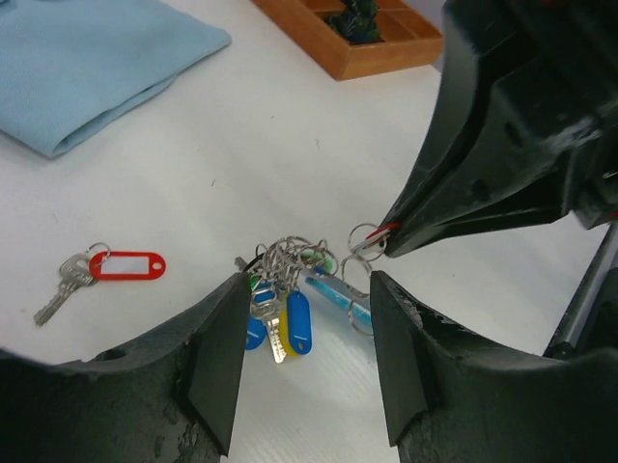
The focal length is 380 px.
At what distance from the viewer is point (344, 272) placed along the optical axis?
32.3 cm

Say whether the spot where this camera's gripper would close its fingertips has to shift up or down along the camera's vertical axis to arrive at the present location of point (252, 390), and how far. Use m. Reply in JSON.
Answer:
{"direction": "down", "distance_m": 0.084}

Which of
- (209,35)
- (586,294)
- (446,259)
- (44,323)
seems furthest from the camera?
(209,35)

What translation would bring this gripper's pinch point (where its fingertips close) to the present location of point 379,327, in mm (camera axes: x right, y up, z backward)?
(24, -13, 23)

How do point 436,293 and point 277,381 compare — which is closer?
point 277,381

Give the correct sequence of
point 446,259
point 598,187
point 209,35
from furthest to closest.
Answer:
point 209,35, point 446,259, point 598,187

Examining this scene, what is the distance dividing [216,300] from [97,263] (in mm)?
185

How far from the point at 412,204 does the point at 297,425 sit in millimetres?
166

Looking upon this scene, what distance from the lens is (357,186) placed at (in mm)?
397

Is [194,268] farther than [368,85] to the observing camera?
No

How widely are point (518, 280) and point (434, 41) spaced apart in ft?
1.355

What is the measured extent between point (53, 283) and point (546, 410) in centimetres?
27.6

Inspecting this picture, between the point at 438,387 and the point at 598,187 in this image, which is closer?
the point at 438,387

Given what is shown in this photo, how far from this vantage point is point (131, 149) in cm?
32.3

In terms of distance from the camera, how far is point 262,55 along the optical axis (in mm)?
488

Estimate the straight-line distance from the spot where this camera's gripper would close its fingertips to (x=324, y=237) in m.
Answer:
0.191

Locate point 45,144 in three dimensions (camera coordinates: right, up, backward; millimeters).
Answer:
(-198, 64, -274)

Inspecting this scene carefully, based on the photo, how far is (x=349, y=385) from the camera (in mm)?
266

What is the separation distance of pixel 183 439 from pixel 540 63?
10.7 centimetres

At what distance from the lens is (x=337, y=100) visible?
48.4cm

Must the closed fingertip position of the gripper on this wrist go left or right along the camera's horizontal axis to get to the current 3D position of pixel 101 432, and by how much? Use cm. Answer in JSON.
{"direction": "left", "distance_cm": 2.7}

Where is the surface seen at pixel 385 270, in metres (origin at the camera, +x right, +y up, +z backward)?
(0.064, -0.036, -0.342)

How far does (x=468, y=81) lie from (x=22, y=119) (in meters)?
0.309

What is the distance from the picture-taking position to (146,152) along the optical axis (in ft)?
1.070

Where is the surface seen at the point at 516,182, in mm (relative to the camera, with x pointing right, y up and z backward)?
(54, 13, -101)

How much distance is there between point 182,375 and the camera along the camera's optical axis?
0.071 m

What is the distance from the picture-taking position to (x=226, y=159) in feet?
1.165
